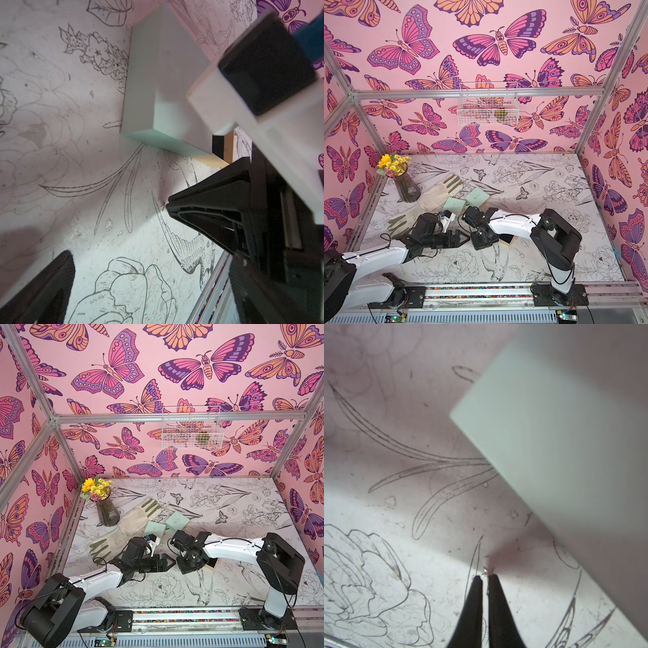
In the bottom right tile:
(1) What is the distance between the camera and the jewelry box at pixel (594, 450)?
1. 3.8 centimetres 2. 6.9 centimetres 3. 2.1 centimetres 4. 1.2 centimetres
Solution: 1. 3.8 centimetres
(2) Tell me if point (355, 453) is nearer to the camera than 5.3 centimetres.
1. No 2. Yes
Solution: 1. No
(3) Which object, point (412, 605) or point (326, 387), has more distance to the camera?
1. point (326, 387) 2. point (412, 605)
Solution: 2. point (412, 605)
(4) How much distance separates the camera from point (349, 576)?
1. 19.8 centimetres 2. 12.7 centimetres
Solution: 2. 12.7 centimetres
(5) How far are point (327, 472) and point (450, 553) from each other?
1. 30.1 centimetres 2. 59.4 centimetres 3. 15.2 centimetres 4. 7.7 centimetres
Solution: 4. 7.7 centimetres
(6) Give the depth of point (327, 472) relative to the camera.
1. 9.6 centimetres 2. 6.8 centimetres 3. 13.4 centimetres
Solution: 1. 9.6 centimetres
